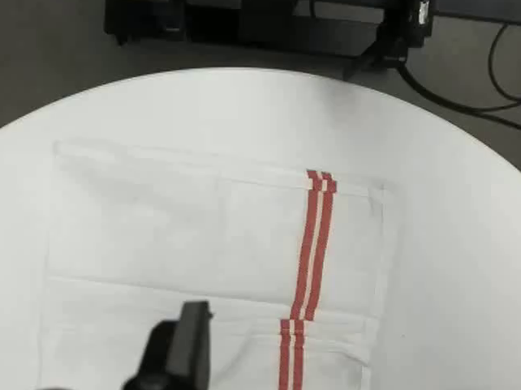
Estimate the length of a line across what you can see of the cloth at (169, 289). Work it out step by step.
Physical span ≈ 33.9 cm
Opposite edges: (46, 271), (379, 321)
Apparent span = sqrt((379 - 46)^2 + (321 - 271)^2) = 337 px
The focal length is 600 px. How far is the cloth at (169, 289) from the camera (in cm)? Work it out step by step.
Depth = focal length * physical span / apparent span = 600 * 33.9 / 337 = 60.4 cm
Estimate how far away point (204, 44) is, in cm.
123.4
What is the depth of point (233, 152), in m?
0.57
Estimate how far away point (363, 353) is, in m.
0.62
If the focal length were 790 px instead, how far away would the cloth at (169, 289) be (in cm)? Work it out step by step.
Depth = focal length * physical span / apparent span = 790 * 33.9 / 337 = 79.5 cm
